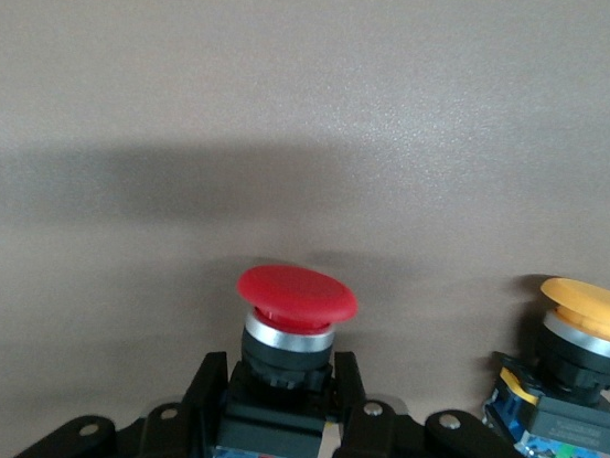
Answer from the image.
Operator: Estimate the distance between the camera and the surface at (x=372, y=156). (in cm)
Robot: 15.8 cm
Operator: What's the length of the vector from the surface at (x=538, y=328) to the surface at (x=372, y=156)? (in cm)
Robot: 9.7 cm
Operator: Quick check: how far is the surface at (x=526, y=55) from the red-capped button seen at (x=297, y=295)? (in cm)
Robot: 12.0 cm
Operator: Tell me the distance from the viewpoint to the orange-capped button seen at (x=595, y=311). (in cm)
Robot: 14.2 cm
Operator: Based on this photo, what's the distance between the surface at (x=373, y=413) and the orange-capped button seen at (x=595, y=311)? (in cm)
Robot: 8.7 cm
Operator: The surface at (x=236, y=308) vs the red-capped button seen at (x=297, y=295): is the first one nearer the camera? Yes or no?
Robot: no
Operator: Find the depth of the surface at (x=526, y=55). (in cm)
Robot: 15.2 cm
